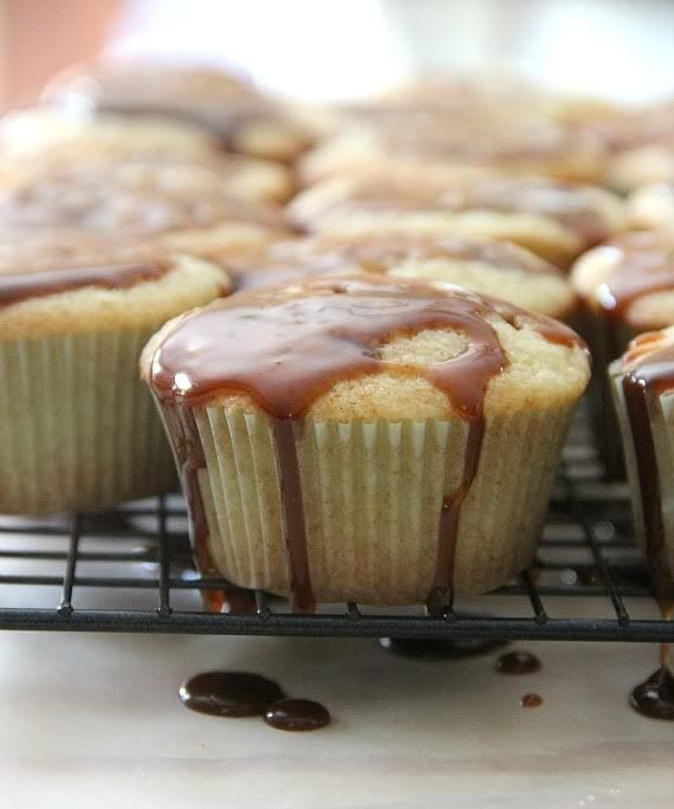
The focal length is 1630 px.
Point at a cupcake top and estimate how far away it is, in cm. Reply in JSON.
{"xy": [364, 354], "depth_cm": 25.8}
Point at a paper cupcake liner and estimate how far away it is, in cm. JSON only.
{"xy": [376, 503], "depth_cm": 26.5}
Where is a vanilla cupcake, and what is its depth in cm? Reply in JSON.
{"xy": [364, 435], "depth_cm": 25.7}
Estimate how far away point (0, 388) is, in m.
0.294
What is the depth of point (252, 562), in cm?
27.3
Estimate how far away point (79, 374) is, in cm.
29.9
